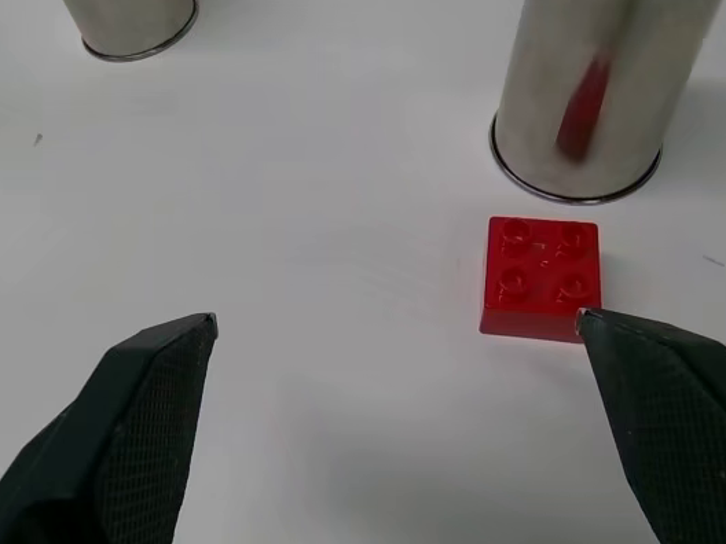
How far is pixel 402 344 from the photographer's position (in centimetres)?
16.8

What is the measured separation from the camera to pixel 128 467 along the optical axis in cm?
6.3

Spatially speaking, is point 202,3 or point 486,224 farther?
point 202,3

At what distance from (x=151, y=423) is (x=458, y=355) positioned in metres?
0.111

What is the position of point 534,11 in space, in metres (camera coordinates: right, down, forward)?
(0.051, -0.078, 0.163)

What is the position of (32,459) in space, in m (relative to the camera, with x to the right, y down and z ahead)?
(-0.037, 0.021, 0.059)

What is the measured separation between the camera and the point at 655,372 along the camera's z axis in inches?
3.14

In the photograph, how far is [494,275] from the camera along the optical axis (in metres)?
0.159

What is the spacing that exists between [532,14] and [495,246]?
0.231 feet

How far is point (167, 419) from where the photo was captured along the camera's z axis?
0.075 m

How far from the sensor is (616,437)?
0.090 m

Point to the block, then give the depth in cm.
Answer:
[542, 276], 15.8 cm

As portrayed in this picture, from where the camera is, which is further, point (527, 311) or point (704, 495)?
point (527, 311)

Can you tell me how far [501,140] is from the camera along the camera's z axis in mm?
206

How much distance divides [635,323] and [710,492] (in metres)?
0.030

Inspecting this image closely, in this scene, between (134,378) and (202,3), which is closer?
(134,378)

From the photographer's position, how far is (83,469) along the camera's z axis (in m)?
0.056

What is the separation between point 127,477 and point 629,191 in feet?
0.614
